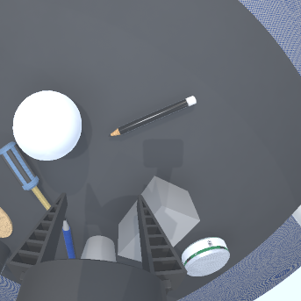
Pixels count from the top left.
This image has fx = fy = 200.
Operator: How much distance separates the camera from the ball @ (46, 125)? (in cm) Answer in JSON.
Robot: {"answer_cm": 13.7}
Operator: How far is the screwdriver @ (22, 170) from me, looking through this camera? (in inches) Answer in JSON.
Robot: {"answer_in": 7.6}
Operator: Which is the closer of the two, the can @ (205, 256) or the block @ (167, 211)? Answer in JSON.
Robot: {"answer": "block"}
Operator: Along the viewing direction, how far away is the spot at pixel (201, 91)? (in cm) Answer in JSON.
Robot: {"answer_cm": 20.6}
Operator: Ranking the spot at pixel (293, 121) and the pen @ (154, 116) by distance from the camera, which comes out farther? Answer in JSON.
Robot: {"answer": "spot at pixel (293, 121)"}
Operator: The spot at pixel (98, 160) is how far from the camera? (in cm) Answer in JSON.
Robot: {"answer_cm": 22.5}
